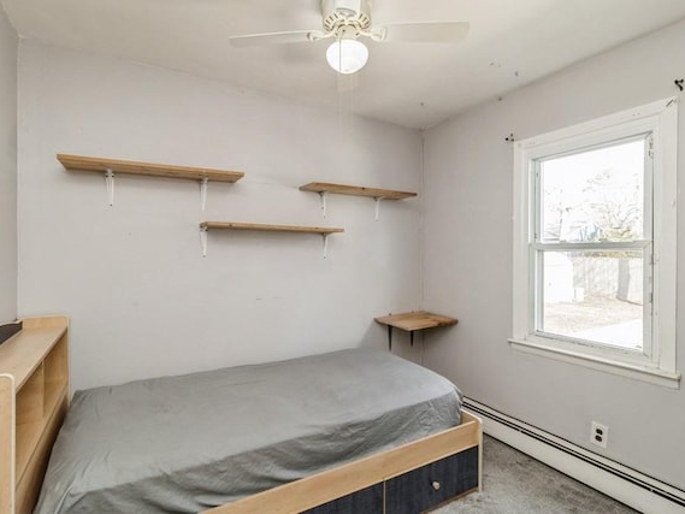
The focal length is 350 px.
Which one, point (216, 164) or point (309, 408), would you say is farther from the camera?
point (216, 164)

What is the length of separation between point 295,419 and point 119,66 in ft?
7.50

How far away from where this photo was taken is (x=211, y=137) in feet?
7.81

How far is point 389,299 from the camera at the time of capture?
125 inches

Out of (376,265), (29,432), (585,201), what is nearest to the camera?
(29,432)

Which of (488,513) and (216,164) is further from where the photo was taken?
(216,164)

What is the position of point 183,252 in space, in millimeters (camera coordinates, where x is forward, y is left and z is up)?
(2283, 1046, 32)

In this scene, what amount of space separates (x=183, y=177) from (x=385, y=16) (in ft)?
4.95

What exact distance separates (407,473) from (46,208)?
241 cm

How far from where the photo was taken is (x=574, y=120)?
2217 millimetres

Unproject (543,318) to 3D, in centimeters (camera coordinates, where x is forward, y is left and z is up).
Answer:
(248, -140, -43)

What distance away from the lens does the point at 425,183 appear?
3.35m

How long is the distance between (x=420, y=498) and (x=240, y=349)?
4.67 feet

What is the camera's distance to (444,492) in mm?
1905

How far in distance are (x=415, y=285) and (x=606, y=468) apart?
1.79 metres

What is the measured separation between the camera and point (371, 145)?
3088mm

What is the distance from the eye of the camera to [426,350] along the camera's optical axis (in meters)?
3.30

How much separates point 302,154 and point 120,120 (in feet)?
4.00

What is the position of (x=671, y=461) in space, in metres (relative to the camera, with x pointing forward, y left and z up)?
(1.83, -1.66, -1.04)

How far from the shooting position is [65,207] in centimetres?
197

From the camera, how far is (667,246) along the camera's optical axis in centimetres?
185

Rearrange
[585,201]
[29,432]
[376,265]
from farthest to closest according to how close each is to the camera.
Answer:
[376,265]
[585,201]
[29,432]

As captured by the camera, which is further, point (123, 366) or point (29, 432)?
point (123, 366)
